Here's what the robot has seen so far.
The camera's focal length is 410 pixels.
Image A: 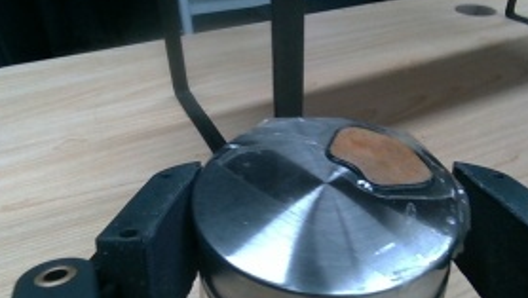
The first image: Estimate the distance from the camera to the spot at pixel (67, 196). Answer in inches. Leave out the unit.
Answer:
8.0
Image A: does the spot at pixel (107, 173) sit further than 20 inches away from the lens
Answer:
No.
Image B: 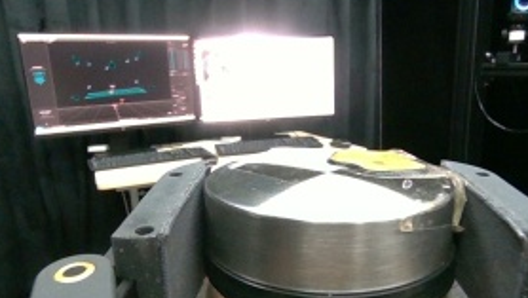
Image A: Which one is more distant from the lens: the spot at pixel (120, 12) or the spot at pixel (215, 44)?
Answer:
spot at pixel (120, 12)
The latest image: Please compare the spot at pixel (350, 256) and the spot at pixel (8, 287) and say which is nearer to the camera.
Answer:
spot at pixel (350, 256)
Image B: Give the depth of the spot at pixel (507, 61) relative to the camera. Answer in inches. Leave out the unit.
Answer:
48.4
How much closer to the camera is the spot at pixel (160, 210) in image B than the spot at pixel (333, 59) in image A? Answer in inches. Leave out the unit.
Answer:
9.8
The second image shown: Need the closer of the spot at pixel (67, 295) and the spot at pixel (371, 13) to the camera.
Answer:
spot at pixel (67, 295)
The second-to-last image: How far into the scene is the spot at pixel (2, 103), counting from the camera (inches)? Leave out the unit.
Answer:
11.3
